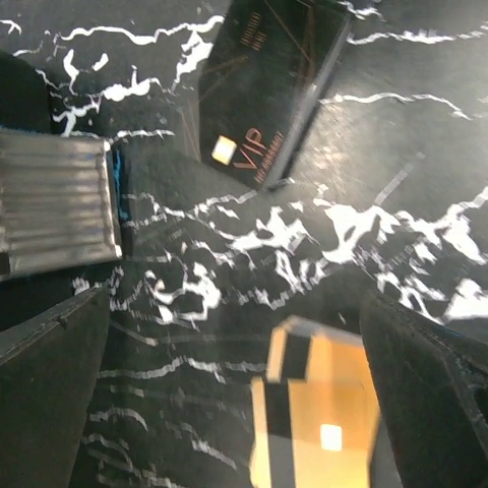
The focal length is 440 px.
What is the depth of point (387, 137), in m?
0.205
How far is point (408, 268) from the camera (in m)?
0.208
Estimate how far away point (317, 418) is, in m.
0.209
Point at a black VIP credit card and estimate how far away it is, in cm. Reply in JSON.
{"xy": [281, 38], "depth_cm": 19.8}
